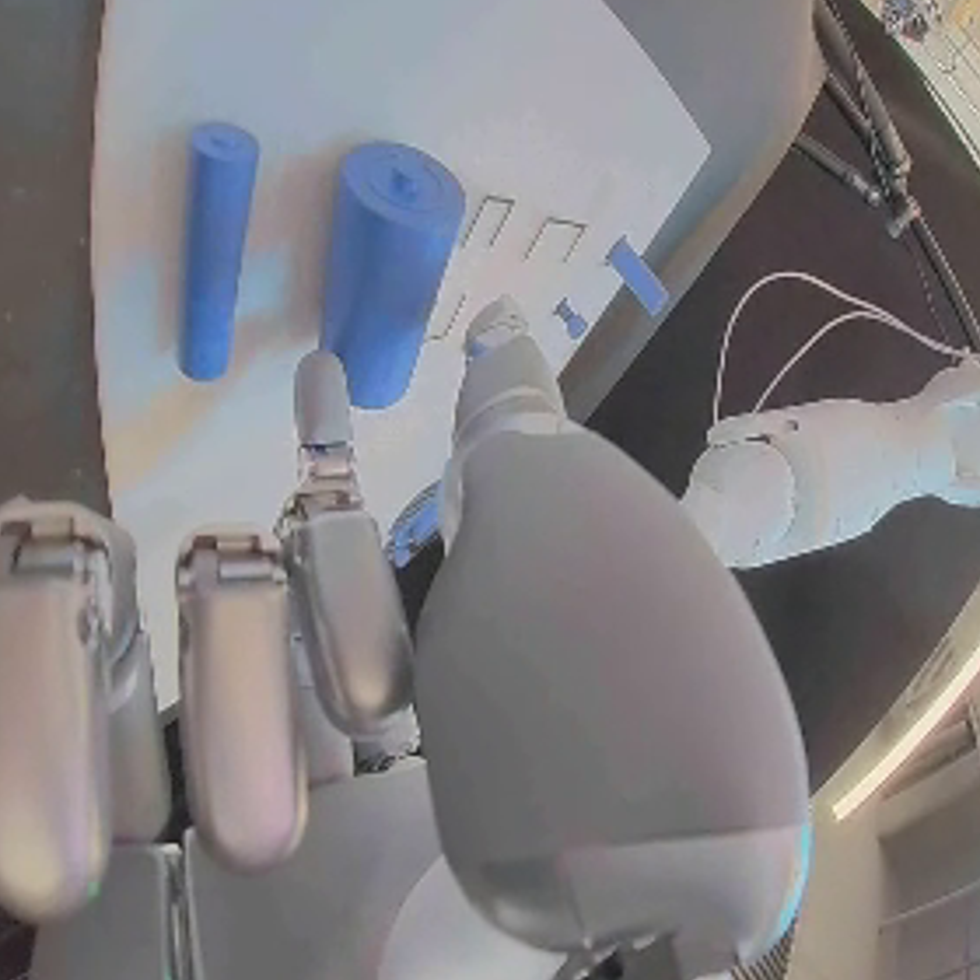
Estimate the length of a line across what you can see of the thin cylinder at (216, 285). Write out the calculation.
Physical size: about 5.0 cm
Opposite edges: (211, 380), (225, 125)
Apparent size = sqrt((225 - 211)^2 + (380 - 125)^2) = 255 px
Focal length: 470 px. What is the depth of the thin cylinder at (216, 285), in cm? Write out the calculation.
Distance from the camera = focal length * physical size / apparent size = 470 * 5.0 / 255 = 9.2 cm
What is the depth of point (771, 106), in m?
0.317
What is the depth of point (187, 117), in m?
0.077
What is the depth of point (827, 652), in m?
0.823
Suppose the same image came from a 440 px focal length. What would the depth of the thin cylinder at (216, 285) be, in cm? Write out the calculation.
Distance from the camera = focal length * physical size / apparent size = 440 * 5.0 / 255 = 8.6 cm
